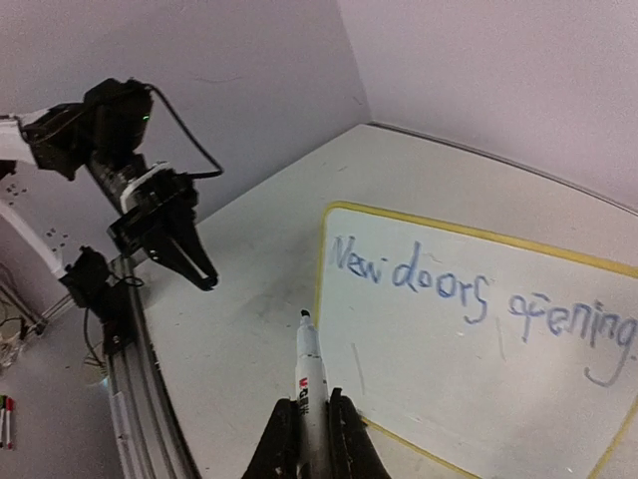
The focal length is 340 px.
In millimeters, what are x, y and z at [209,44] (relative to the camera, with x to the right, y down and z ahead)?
(-227, -439, 654)

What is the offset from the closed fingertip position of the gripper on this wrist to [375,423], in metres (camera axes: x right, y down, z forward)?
(0.060, 0.127, 0.210)

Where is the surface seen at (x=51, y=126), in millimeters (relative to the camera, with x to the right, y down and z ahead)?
(-286, -128, 289)

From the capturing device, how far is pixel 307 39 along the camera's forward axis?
76.8 cm

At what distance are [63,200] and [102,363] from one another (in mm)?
365

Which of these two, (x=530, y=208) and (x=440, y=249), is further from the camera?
(x=530, y=208)

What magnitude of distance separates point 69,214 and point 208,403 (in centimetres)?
53.5

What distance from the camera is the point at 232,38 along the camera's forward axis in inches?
26.56

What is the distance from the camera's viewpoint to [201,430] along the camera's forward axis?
1.247 ft

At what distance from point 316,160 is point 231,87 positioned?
0.897 ft

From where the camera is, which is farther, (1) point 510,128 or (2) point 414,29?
(2) point 414,29

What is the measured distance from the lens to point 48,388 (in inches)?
19.77

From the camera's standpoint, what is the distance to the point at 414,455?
0.945ft

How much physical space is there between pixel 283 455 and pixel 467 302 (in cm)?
20.2

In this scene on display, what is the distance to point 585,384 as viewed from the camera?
0.551ft

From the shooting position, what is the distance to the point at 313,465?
62 mm

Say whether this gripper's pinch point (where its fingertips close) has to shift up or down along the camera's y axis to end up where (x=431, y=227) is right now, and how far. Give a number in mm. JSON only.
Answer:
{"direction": "up", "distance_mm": 63}

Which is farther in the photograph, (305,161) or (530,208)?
(305,161)

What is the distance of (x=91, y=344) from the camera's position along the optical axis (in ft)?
1.833

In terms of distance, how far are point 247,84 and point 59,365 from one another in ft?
2.453

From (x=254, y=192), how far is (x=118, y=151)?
0.514m

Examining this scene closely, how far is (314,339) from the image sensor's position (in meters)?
0.122

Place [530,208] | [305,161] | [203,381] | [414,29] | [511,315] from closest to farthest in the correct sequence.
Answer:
[511,315] < [203,381] < [530,208] < [414,29] < [305,161]

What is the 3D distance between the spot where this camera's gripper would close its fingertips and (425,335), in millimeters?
186

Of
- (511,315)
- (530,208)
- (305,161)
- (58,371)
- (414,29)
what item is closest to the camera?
(511,315)

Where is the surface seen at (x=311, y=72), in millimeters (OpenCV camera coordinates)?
(-2, -440, 816)

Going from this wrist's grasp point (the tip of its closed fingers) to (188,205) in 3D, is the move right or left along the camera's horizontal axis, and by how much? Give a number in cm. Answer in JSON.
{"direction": "left", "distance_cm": 12.4}
